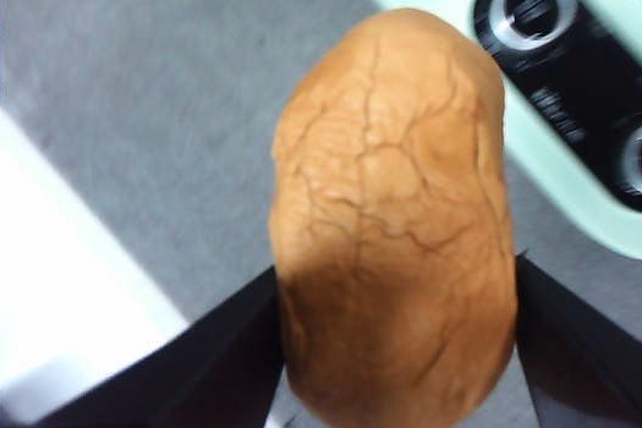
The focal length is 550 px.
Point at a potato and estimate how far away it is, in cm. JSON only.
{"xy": [391, 228], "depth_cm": 9.9}
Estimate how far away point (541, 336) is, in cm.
9.8
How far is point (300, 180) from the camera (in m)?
0.10
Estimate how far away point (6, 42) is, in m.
0.34
